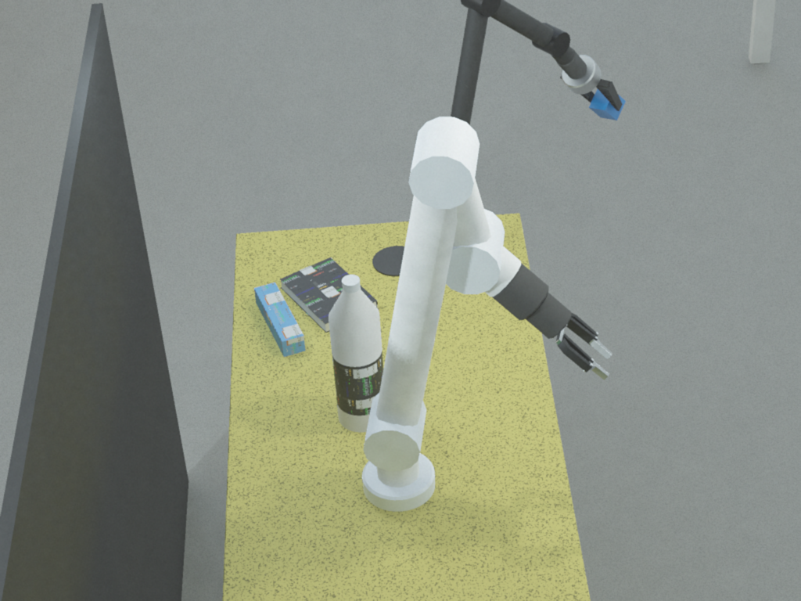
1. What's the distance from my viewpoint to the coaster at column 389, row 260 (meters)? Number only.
3.44
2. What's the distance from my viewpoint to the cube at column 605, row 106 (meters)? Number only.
3.57
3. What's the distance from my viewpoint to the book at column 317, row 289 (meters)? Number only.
3.34
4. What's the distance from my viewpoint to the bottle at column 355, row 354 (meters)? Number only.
2.94
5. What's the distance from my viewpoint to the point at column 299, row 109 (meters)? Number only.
5.22
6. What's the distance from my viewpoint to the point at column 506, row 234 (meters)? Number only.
3.49
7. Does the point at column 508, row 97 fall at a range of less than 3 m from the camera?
no
